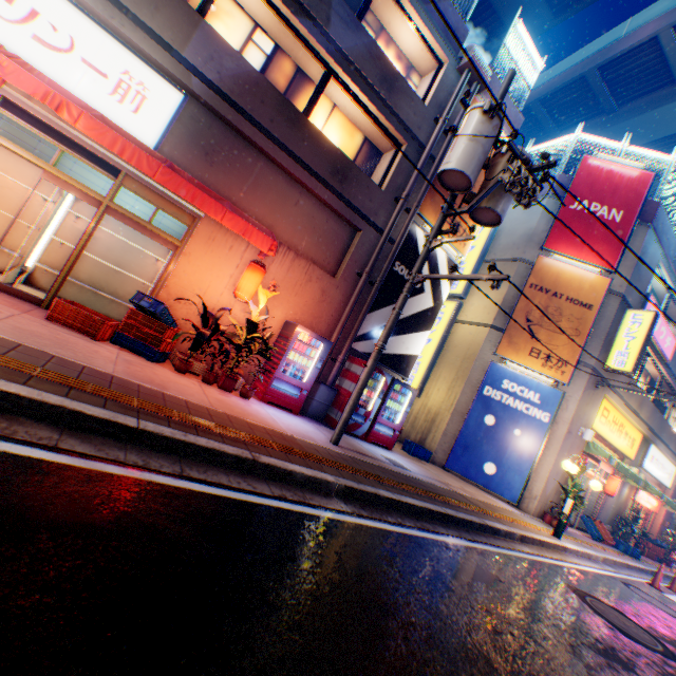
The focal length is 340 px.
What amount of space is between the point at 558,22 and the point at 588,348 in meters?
20.8

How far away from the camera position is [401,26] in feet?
32.7

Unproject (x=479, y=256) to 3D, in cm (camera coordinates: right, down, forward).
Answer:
(621, -360, 1488)

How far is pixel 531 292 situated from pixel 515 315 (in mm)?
1108

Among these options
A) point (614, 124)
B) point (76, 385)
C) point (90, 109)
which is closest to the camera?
point (76, 385)

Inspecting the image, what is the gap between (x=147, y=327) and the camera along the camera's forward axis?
6637 millimetres

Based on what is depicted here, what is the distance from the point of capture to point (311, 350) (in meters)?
8.67

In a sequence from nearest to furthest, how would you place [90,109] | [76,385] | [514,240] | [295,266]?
1. [76,385]
2. [90,109]
3. [295,266]
4. [514,240]

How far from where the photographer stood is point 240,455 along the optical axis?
4.09 metres

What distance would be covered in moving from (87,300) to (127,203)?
2.62 metres

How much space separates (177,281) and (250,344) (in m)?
2.13

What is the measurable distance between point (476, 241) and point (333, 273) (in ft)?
29.2

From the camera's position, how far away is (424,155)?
32.8ft

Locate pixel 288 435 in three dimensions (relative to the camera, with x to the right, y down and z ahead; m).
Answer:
(-0.90, 1.79, 6.18)

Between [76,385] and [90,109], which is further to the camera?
[90,109]

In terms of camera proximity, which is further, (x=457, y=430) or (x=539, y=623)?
(x=457, y=430)

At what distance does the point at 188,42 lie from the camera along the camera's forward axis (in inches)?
274

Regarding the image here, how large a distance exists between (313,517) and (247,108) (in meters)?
8.44

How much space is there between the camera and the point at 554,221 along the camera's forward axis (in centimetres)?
1338

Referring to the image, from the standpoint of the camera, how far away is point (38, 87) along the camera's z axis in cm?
529

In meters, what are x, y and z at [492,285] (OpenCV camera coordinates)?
(2.73, -0.92, 5.96)

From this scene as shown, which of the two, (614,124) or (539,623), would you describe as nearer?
(539,623)

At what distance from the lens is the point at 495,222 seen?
25.8 ft
